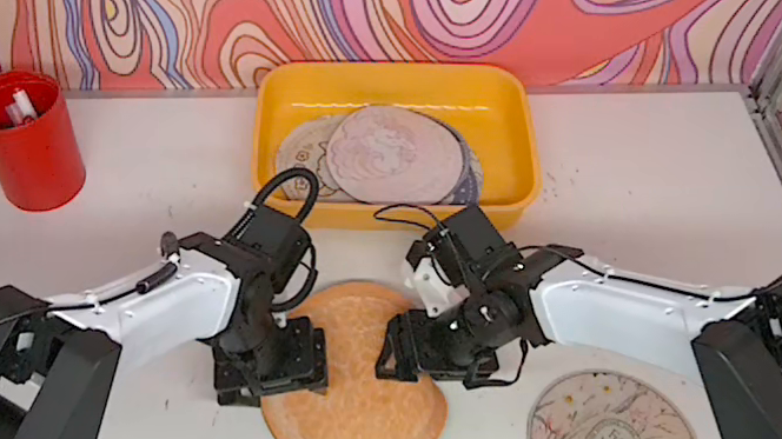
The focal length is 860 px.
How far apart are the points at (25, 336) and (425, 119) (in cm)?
74.3
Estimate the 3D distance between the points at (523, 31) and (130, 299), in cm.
78.6
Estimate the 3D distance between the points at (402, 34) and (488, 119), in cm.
16.8
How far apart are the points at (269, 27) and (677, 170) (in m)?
0.581
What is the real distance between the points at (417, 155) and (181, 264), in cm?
52.9
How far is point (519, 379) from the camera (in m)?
0.797
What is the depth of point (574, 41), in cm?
120.1
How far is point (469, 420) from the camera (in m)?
0.924
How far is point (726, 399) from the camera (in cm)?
51.6
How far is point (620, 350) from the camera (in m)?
0.632
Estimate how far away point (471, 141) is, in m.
1.169
